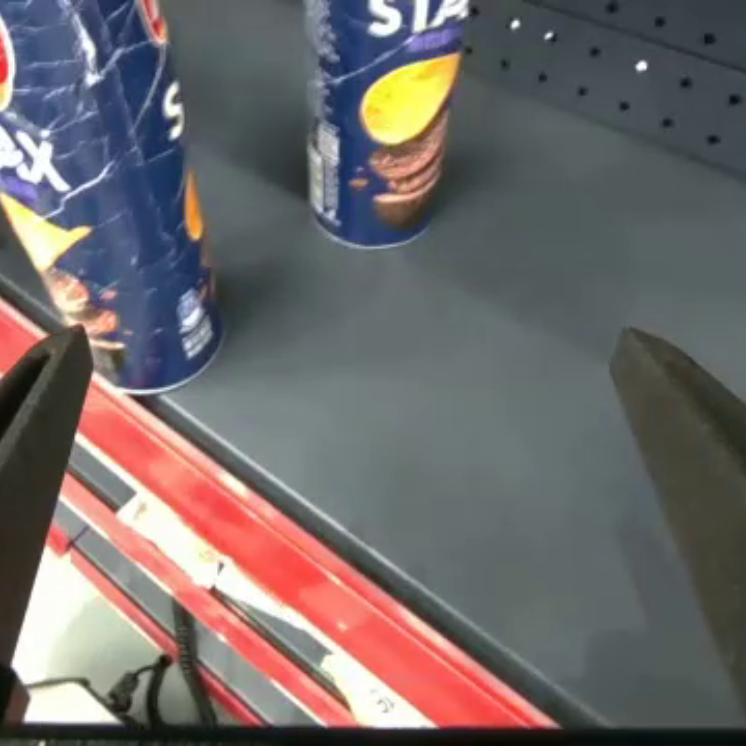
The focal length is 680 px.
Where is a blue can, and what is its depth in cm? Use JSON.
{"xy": [388, 42], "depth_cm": 24.4}
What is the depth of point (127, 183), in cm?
19.5
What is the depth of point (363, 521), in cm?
25.3
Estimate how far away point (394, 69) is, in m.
0.253
